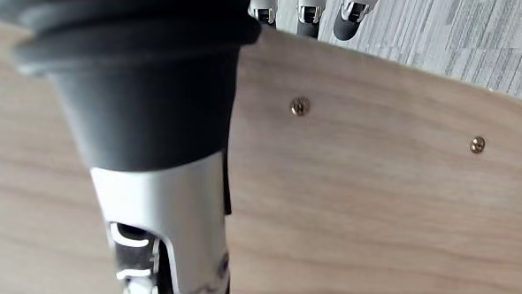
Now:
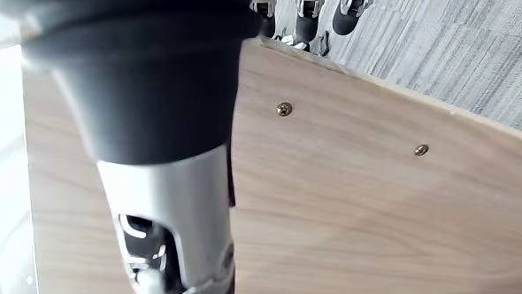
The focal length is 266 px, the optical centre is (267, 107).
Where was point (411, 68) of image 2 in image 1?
hidden
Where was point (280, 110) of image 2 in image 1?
moved
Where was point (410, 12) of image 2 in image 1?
[410, 46]
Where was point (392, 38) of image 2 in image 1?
hidden
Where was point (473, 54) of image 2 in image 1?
[500, 77]
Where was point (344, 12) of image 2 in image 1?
on the gripper
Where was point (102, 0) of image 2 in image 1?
on the gripper
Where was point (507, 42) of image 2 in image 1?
out of view
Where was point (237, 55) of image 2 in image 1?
on the gripper
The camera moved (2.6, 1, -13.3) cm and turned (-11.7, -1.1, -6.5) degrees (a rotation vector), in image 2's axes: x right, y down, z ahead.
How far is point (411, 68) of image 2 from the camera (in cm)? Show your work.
Match in image 1: hidden, so can't triangulate
Depth ≈ 105.3 cm
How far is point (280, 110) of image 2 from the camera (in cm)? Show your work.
Match in image 1: it moved, so can't triangulate
Depth ≈ 15.6 cm
